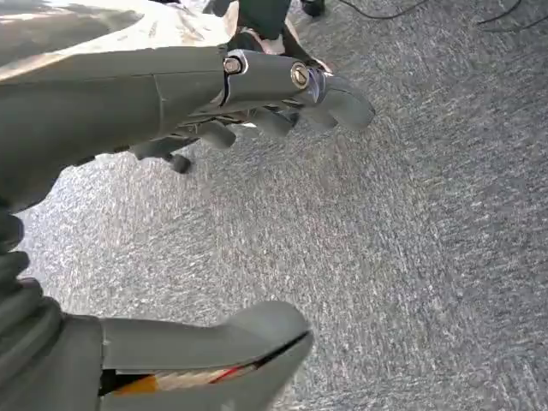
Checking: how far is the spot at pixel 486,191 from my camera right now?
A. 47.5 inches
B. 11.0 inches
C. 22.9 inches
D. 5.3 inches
C
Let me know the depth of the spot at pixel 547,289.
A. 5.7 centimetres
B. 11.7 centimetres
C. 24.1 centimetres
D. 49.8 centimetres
D
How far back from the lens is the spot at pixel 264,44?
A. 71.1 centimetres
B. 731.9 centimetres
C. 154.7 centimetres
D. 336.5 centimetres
A
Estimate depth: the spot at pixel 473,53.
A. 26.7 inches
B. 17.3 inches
A
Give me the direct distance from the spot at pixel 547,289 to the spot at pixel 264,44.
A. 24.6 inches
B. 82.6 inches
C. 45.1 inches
A
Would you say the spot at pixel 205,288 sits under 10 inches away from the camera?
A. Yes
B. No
B
